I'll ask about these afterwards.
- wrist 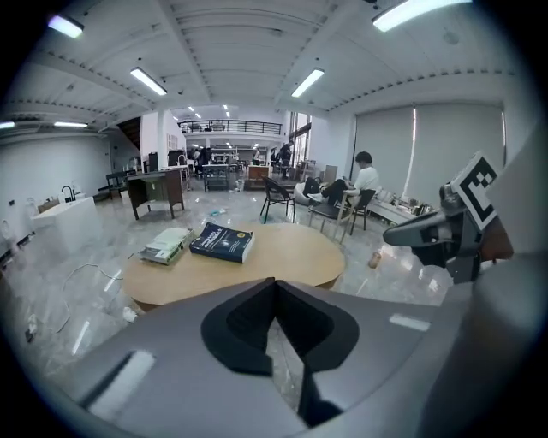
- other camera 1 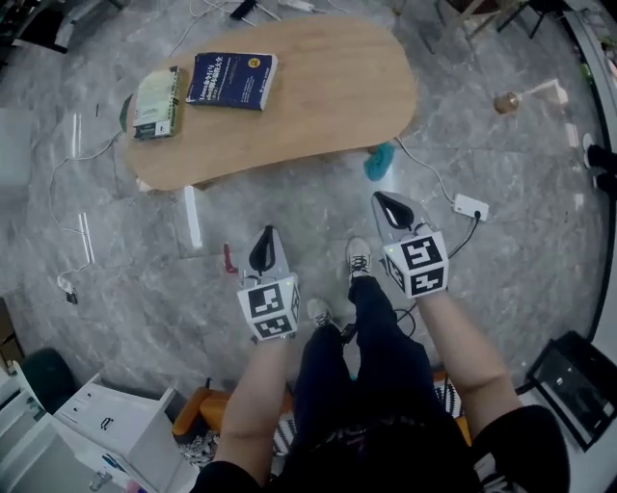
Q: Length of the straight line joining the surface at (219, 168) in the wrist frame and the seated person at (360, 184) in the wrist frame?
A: approx. 3.6 meters
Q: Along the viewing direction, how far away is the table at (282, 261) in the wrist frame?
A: approx. 0.5 meters
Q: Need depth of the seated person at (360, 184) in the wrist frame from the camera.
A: approx. 1.5 meters
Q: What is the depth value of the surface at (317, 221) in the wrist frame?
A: approx. 2.1 meters
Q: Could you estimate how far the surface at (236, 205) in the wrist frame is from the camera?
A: approx. 2.6 meters
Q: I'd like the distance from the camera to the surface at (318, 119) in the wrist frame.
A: approx. 4.1 meters
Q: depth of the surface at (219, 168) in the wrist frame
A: approx. 3.6 meters
